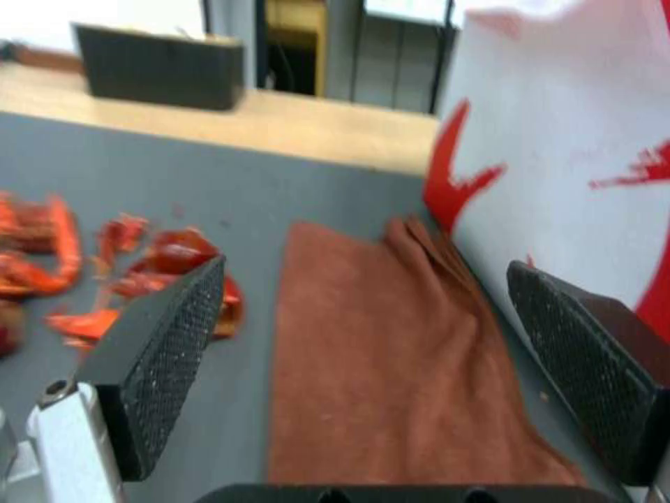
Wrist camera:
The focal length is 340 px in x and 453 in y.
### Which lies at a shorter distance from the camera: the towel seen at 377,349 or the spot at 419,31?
towel seen at 377,349

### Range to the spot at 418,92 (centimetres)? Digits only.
270.1

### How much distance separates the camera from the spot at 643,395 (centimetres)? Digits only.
6.9

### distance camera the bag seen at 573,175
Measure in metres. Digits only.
0.179

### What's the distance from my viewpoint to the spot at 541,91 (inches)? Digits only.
7.6

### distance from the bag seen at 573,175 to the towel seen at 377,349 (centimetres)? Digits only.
12.9

